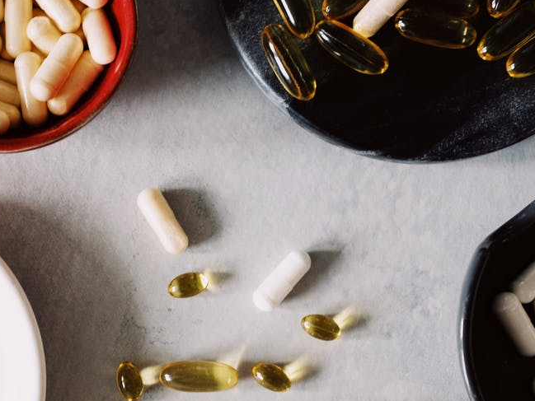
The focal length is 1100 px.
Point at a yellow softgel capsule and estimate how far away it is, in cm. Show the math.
Location: (198, 376)
Endpoints: (158, 375), (236, 377)
Size in pixels = sqrt((236 - 158)^2 + (377 - 375)^2) = 78 px
True size ≈ 2.3 cm
Depth = focal length * true size / size in pixels = 1100 * 2.3 / 78 = 32.4 cm
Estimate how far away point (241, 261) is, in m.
0.334
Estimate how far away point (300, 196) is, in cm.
33.3
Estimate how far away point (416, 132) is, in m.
0.313
